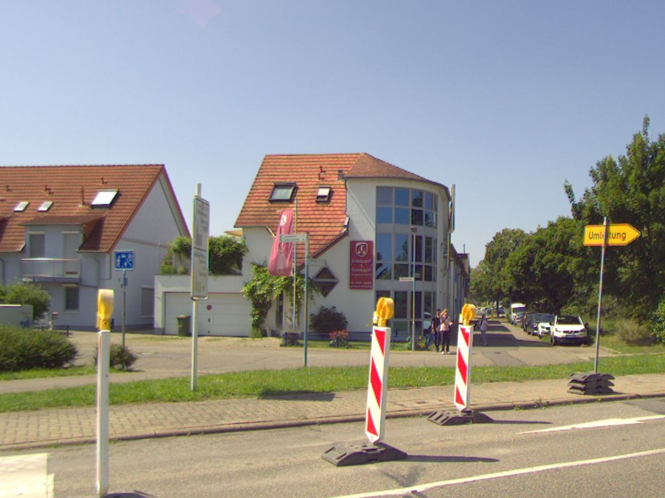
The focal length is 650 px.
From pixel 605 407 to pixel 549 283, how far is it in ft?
100

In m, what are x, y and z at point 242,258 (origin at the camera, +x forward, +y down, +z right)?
(34.75, 0.54, -4.64)

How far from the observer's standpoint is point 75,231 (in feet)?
121

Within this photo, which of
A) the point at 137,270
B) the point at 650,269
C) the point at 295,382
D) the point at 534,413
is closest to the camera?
the point at 534,413

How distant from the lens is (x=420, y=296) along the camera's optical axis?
112 feet

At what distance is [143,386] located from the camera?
10.4 metres

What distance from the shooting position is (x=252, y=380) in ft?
36.2

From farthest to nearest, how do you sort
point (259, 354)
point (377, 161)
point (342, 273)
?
point (377, 161) > point (342, 273) > point (259, 354)

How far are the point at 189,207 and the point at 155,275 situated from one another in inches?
1040

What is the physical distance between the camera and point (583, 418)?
8053 mm

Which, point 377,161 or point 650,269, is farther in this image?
point 377,161

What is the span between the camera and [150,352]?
73.6ft

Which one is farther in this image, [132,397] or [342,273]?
[342,273]

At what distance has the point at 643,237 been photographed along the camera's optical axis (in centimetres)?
2684

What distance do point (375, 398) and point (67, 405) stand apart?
16.4 ft

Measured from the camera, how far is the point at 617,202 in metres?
26.9

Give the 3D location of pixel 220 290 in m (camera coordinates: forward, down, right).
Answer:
(35.25, 2.16, -5.92)

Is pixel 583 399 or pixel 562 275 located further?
pixel 562 275

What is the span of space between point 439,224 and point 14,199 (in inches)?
1009

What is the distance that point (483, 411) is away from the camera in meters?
8.68

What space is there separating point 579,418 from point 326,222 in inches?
1015

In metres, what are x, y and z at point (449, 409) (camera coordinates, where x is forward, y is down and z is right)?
(8.51, 2.08, 1.58)

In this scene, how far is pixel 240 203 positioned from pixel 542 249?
690 inches
